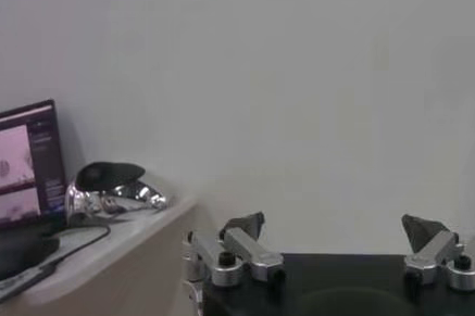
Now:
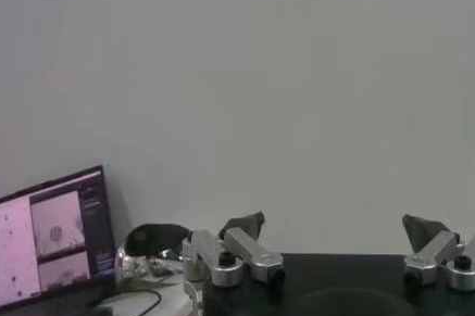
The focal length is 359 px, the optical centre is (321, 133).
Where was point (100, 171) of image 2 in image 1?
[51, 105]
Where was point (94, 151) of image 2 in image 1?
[48, 89]
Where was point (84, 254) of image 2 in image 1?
[33, 190]
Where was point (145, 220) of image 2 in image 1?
[99, 157]
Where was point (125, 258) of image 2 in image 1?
[77, 196]
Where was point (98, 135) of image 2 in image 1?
[49, 68]
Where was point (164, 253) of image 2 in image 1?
[118, 190]
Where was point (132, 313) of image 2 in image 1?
[78, 243]
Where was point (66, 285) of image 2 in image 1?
[14, 220]
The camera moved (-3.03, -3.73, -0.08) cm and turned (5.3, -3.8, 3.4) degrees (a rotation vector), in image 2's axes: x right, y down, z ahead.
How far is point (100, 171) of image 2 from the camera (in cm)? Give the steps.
Match in image 1: (51, 105)
Lens distortion: small
With the camera's turn undone = (51, 105) rotated by (-5.3, 3.8, -3.4) degrees = (87, 153)
Parallax in y = 153 - 171 = -18 px
Pixels from centre = 153 - 133 = 20 px
Depth = (focal length * move down - pixels from centre * move ahead) / parallax = (359 * (-3.73) - 20 * (-0.08)) / (-18) = (-1339.07 - (-1.6)) / (-18) = -1337.47 / (-18) = 74.3 cm
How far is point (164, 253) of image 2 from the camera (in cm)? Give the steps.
Match in image 1: (118, 190)
Lens distortion: small
With the camera's turn undone = (118, 190) rotated by (-5.3, 3.8, -3.4) degrees = (149, 233)
Parallax in y = 233 - 253 = -20 px
Pixels from centre = 233 - 133 = 100 px
Depth = (focal length * move down - pixels from centre * move ahead) / parallax = (359 * (-3.73) - 100 * (-0.08)) / (-20) = (-1339.07 - (-8)) / (-20) = -1331.07 / (-20) = 66.6 cm
